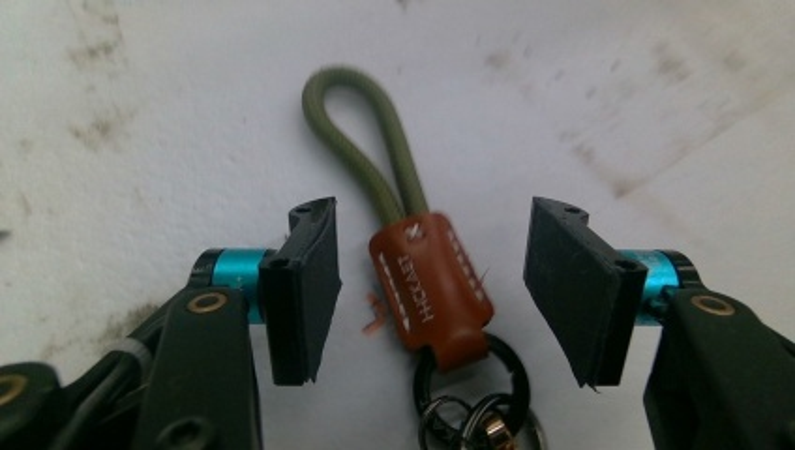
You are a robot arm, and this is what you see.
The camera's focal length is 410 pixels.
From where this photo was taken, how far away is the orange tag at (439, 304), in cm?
10.1 cm

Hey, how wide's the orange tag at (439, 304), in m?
0.023 m

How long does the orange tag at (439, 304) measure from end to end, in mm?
40 mm

